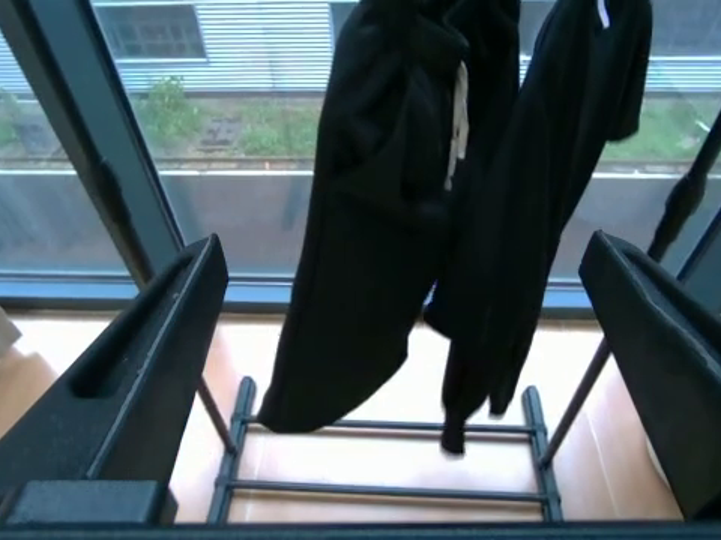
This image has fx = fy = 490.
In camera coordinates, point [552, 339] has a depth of 1.45 m.
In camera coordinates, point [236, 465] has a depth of 1.21 m.
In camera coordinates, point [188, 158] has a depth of 1.12 m.
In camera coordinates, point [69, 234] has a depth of 1.46 m.
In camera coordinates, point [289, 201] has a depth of 1.25 m.
